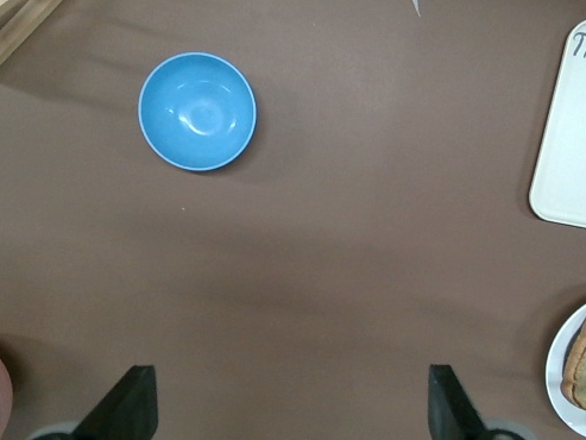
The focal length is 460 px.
Q: Estimate depth: pixel (x=270, y=345). Answer in cm. Digits only.
A: 63.0
Q: Pixel (x=33, y=57) — depth? Answer in cm. Digits only.
A: 57.3
Q: Give the 3D distance separating pixel (x=379, y=393) and pixel (x=143, y=418). Answer in cm. Digits only.
A: 55.0
Q: Pixel (x=143, y=240) and pixel (x=396, y=422): distance? Answer in cm. Digits only.
A: 42.6
Q: What's the depth of pixel (x=317, y=427) in this frame? Answer in cm. Digits only.
A: 64.8
Q: how far is it pixel (x=317, y=427) to pixel (x=270, y=345)
Answer in cm. Digits only.
A: 13.7
Q: Depth estimate for pixel (x=379, y=393), please. Answer in cm. Digits only.
A: 63.9
Q: whether pixel (x=143, y=418) is farther from the viewer than pixel (x=143, y=240)
Reply YES or NO.
A: NO
